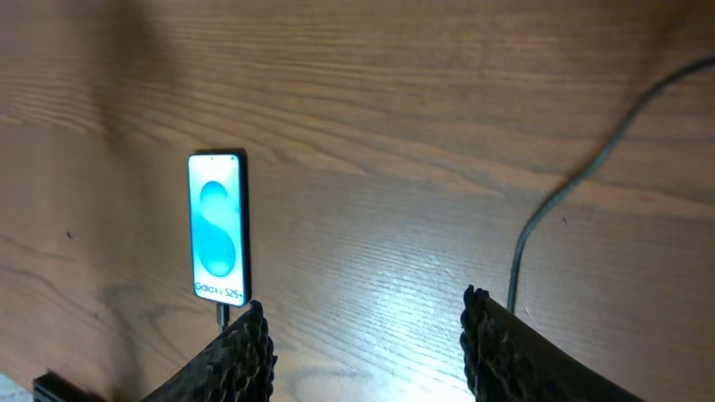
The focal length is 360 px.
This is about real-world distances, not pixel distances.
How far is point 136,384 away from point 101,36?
444 mm

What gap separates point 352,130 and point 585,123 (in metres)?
0.171

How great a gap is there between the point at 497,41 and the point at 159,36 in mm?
352

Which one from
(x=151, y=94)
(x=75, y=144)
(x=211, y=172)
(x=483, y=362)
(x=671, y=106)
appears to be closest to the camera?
(x=483, y=362)

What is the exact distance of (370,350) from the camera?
32.0 centimetres

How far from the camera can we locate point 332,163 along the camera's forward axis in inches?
12.58

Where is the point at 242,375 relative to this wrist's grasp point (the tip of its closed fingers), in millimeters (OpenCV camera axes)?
(-25, 5, -14)

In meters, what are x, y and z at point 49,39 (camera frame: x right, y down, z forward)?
(-0.408, -0.214, 0.481)

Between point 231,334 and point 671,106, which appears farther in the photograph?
point 671,106

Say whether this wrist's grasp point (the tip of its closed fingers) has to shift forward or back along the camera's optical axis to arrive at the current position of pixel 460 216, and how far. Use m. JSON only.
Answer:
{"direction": "forward", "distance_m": 0.183}

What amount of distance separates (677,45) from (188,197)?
1.405 feet

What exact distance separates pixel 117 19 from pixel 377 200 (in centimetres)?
38.3

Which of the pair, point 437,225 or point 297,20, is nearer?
point 437,225

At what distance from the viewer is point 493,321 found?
0.078m

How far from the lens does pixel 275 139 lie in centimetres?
34.3

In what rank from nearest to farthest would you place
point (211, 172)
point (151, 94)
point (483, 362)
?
point (483, 362) → point (211, 172) → point (151, 94)

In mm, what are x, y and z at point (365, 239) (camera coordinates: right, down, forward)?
(10, 35, 312)

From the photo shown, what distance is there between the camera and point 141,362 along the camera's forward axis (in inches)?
18.18

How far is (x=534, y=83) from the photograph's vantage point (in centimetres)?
24.9

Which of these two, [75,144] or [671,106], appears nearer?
[671,106]

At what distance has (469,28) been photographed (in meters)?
0.263

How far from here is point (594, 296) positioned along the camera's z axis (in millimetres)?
244

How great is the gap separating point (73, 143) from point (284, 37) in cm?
35.5

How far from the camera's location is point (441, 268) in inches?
11.30

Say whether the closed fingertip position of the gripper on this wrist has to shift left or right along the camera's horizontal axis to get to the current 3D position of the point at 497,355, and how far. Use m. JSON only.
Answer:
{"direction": "right", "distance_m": 0.028}

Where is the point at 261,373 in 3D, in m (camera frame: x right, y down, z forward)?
(-0.024, 0.045, 0.092)

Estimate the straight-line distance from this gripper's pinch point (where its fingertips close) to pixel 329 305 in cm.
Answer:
24.9
